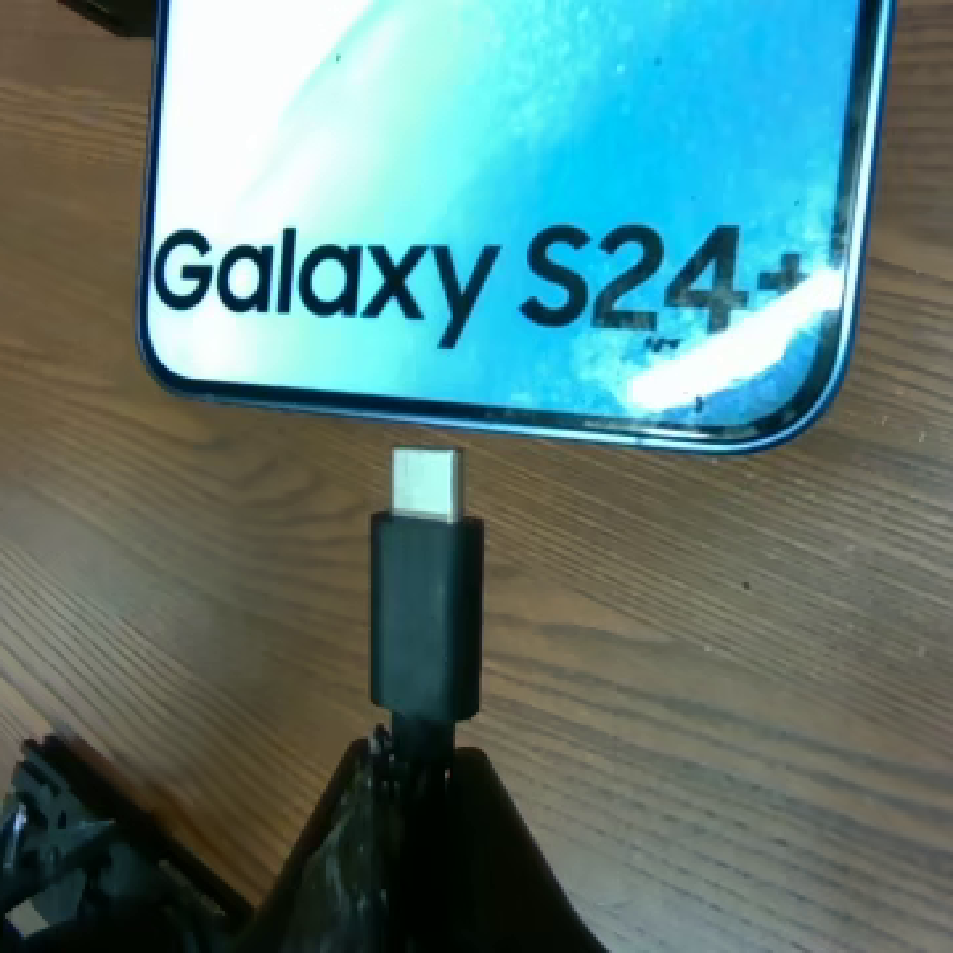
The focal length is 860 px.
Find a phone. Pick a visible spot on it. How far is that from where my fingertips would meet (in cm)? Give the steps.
Where the fingertips would meet: at (438, 787), depth ~ 9.5 cm
Phone: at (509, 202), depth ~ 8.0 cm
Forward = object depth - fingertip depth = 8.0 - 9.5 = -1.5 cm
Right of the fingertips ~ 0.7 cm
Down from the fingertips ~ -6.0 cm
Total distance = sqrt(forward**2 + right**2 + down**2) = sqrt((-1.5)**2 + 0.7**2 + (-6.0)**2) = 6.2 cm
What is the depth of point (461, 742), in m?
0.361
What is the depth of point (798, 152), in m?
0.070
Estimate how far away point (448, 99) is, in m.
0.082
